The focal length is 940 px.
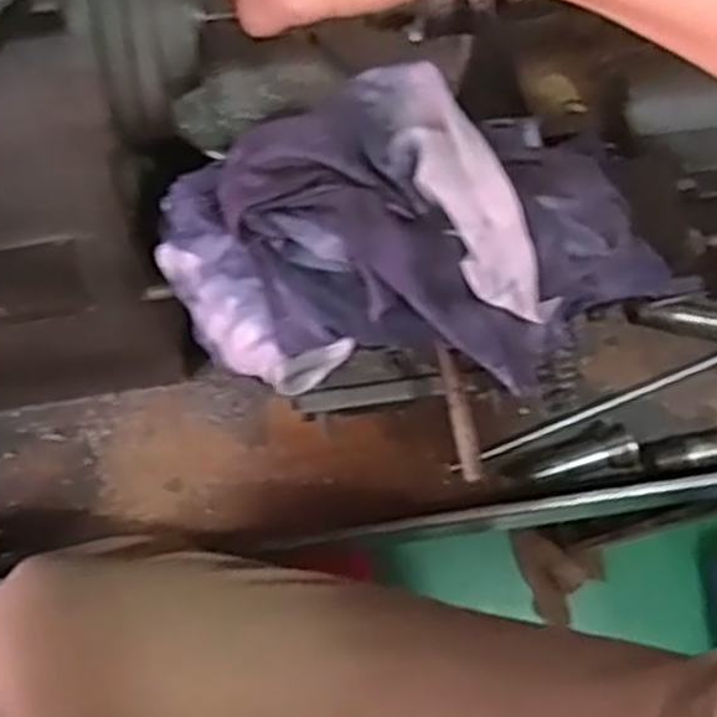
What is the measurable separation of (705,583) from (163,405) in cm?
90.5

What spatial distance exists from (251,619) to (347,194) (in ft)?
0.57

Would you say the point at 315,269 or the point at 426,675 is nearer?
the point at 315,269

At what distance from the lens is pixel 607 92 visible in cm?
44.6

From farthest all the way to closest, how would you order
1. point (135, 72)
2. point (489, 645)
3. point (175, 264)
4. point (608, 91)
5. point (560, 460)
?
1. point (560, 460)
2. point (608, 91)
3. point (489, 645)
4. point (175, 264)
5. point (135, 72)

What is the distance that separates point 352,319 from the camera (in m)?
0.32

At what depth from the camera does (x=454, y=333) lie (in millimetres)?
331

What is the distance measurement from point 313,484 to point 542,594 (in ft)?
2.41

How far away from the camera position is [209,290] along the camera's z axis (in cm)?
35.0

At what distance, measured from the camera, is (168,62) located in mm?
324

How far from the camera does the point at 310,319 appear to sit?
1.060 ft

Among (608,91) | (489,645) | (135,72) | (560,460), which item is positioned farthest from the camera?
(560,460)

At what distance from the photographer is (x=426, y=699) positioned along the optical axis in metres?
0.36

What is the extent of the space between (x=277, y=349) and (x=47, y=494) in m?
0.25

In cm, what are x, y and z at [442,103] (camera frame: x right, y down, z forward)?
(2.8, -8.6, 31.7)

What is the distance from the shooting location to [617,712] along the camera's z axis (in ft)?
1.21

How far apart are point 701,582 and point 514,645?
0.91 metres

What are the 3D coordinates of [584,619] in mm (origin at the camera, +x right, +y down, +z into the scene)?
(279, 322, 1188)

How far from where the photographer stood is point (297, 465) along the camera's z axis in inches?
21.12

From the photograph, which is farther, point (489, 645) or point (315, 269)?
point (489, 645)

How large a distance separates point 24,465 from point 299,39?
0.28 meters

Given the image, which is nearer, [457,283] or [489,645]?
[457,283]

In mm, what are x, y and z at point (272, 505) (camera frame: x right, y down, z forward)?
(-48, 82, 531)
